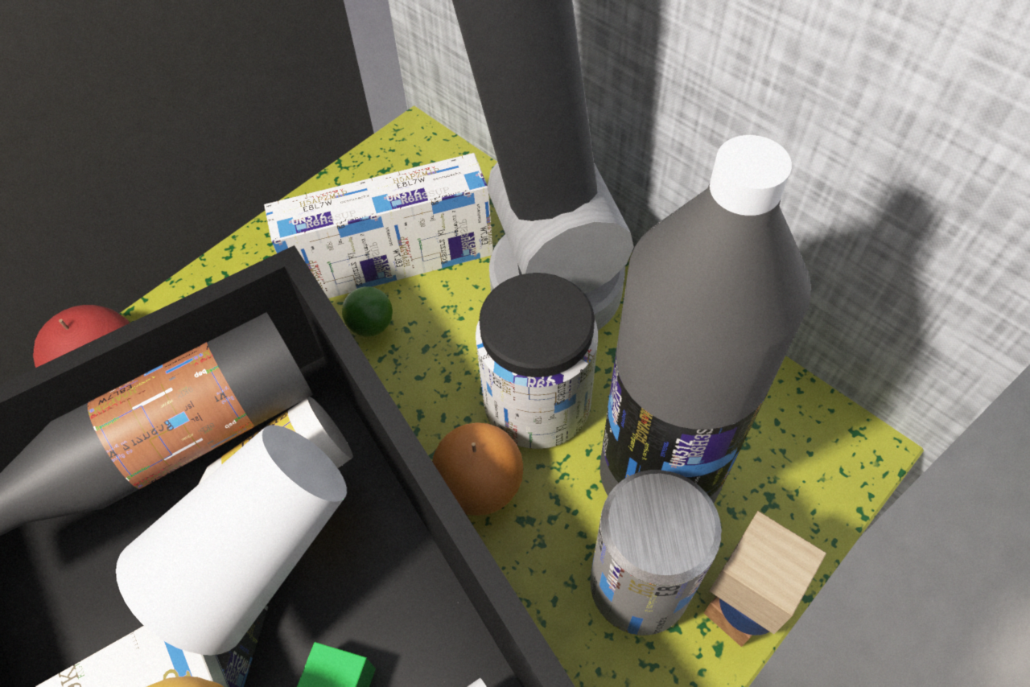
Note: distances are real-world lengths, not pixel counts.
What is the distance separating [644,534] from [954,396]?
0.825 feet

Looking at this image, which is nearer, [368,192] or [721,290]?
[721,290]

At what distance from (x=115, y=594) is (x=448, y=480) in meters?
0.240

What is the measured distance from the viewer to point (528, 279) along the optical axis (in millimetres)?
546

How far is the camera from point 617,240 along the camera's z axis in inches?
22.82

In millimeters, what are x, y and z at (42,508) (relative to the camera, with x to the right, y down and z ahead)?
(-269, 94, 468)

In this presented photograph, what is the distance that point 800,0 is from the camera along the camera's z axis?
0.437 meters

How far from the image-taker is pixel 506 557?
566mm

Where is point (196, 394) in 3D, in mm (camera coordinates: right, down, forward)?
(-186, 30, 481)

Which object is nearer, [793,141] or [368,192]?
[793,141]

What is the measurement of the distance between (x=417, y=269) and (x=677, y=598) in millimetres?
353

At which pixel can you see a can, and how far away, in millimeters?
(653, 550), 442 millimeters

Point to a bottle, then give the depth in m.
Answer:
(706, 323), 0.372 m

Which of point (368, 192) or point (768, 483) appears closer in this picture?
point (768, 483)

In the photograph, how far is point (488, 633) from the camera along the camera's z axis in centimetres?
53.6

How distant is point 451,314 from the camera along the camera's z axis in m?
0.676

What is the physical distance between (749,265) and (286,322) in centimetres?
36.2

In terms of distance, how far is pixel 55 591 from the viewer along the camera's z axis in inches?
22.00

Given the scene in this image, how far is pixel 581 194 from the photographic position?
55.2 centimetres
